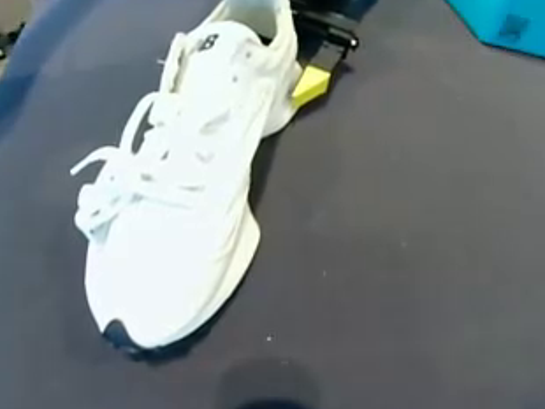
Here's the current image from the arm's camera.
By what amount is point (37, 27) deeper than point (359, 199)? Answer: 17 centimetres
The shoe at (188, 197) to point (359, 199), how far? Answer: 14 centimetres
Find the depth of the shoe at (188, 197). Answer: 21 centimetres
